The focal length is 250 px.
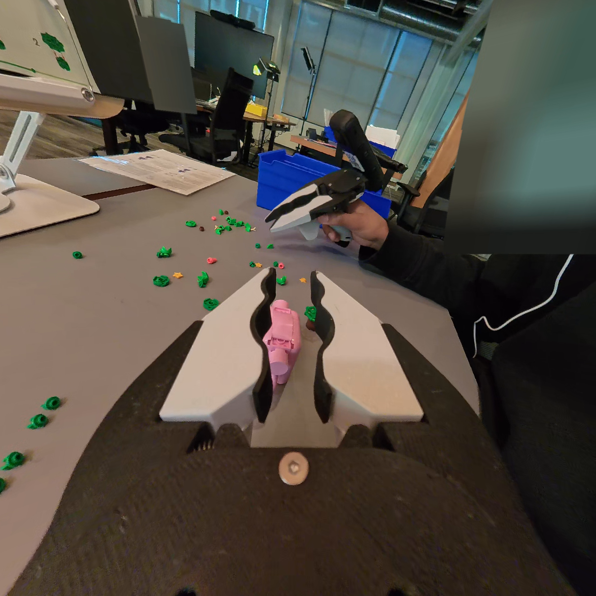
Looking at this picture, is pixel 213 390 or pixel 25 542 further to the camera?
pixel 25 542

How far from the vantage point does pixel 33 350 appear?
0.599ft

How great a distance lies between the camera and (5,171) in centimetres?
32.3

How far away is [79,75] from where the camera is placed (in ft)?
0.894

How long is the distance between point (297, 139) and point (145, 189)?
1441mm

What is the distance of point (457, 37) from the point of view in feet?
13.735

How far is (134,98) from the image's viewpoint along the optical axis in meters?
0.336

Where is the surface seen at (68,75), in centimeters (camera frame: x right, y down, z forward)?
(-24.1, -23.4, 26.2)

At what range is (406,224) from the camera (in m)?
1.866

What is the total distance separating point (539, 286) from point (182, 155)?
850 millimetres

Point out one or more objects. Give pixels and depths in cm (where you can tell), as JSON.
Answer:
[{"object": "blue bin", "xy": [300, 180]}, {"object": "pink lego assembly", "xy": [282, 338], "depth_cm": 19.3}, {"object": "brown stud", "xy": [310, 325]}, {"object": "grey table", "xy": [97, 322], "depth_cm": 21.5}]

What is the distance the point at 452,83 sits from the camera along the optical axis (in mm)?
4613

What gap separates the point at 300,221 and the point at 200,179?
359 millimetres

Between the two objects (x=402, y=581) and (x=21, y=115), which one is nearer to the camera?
(x=402, y=581)

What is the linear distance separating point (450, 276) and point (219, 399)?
436 millimetres

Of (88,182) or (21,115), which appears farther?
(88,182)

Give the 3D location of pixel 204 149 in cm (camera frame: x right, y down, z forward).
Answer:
(-74.5, -118.2, 199.0)

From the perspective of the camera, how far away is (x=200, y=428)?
61mm
